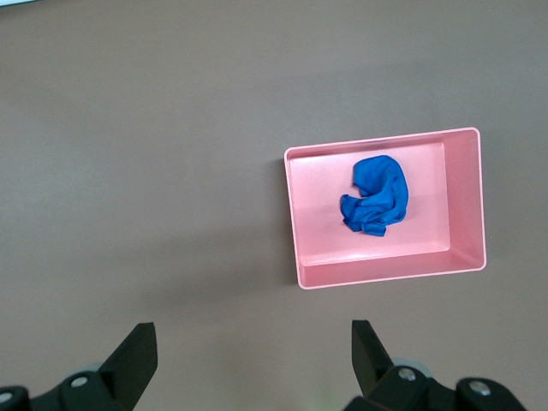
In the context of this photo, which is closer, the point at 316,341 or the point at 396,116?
the point at 396,116

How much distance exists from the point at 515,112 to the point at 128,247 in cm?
79.5

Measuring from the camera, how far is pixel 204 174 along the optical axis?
64.4 cm

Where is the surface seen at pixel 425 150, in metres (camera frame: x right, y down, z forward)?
(0.284, -0.108, 0.629)

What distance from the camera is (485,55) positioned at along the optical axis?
609 mm

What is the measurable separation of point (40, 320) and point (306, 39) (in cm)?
77.9

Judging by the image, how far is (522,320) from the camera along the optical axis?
66.3 cm

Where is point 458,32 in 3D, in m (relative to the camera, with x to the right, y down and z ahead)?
(0.337, -0.323, 0.606)

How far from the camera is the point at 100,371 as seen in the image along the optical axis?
0.116m

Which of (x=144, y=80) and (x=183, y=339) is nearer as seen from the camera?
(x=144, y=80)

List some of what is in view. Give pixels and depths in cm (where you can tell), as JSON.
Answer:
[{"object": "pink bin", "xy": [295, 215]}, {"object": "trash", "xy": [374, 195], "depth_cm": 57.9}]

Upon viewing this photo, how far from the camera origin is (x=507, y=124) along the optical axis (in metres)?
0.622

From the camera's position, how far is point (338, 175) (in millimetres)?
639

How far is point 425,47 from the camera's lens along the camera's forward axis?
2.002 ft

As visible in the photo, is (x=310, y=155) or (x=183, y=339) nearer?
(x=310, y=155)

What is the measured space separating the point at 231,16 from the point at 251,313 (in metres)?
0.575

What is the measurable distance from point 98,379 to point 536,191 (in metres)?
0.775

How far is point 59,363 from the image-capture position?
2.276ft
